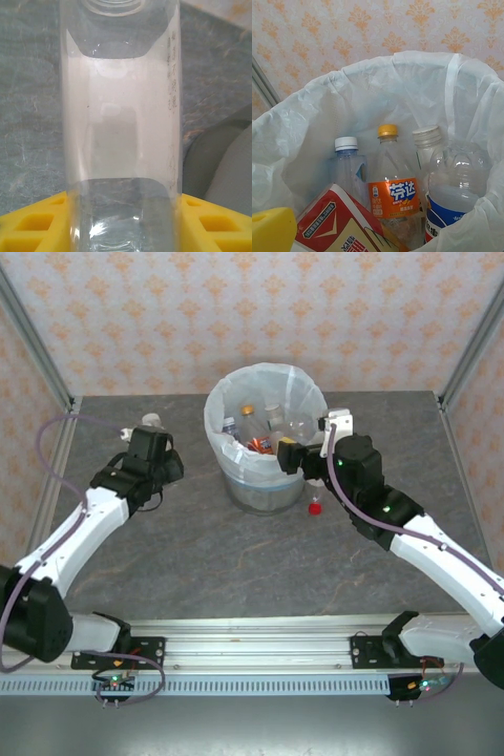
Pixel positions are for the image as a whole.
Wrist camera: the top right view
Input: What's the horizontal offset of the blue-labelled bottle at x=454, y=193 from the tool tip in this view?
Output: From here, 0.054 m to the right.
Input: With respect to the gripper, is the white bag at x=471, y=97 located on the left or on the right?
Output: The answer is right.
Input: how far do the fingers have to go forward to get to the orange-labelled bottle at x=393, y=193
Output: Something like 0.167 m.
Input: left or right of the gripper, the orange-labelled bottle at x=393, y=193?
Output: Pretty sure it's left.
